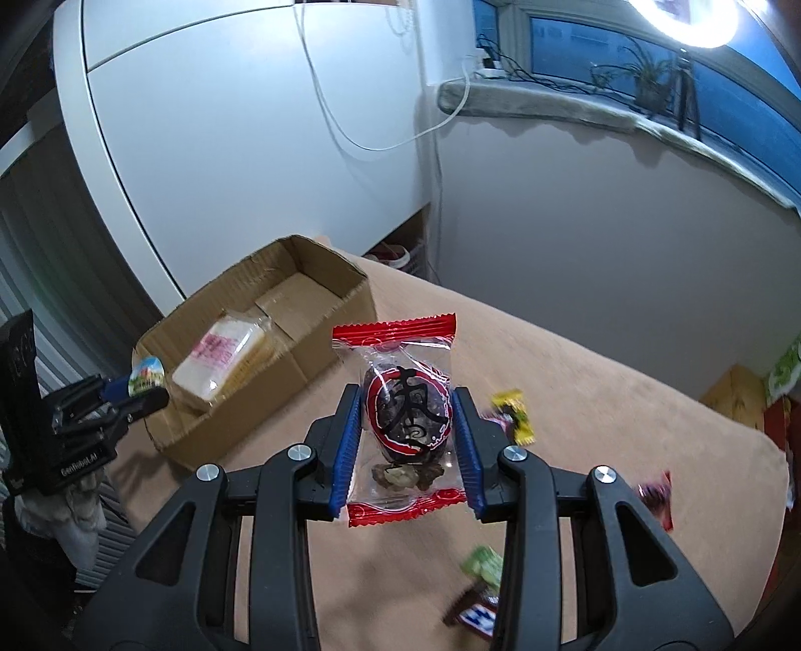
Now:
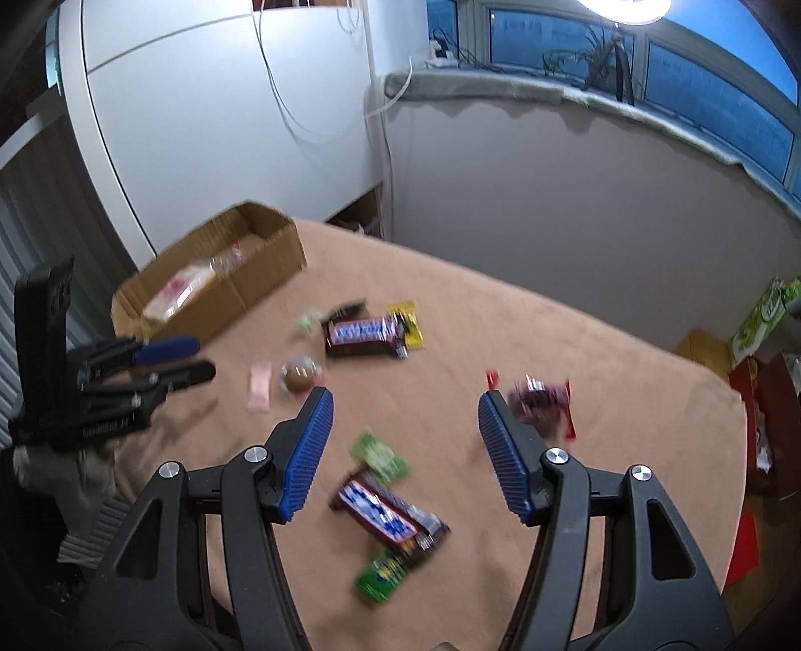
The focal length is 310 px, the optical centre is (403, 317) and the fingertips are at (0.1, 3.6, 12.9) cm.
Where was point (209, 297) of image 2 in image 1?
[266, 375]
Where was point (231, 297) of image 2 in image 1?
[292, 373]
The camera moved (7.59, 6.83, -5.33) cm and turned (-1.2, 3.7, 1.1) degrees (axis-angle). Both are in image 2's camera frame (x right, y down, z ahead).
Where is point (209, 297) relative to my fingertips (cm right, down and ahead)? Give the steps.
In image 1: (266, 375)
Lens distortion: too large to triangulate
Estimated depth ≈ 27.7 cm
Right of the camera ≈ -20.3 cm
Down from the camera ≈ -2.0 cm
From the fingertips = (right, down, depth) − fingertips = (-20.3, -2.0, 27.7) − (0.1, 3.6, 12.9) = (-20.4, -5.6, 14.8) cm
Between the fingers? no
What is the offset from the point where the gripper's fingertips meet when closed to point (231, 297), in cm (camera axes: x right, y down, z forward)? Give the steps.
In image 1: (292, 373)
Lens distortion: too large to triangulate
Estimated depth ≈ 30.4 cm
Right of the camera ≈ -19.0 cm
Down from the camera ≈ -2.1 cm
From the fingertips = (right, down, depth) − fingertips = (-19.0, -2.1, 30.4) − (0.1, 3.6, 12.9) = (-19.1, -5.7, 17.5) cm
Between the fingers? no
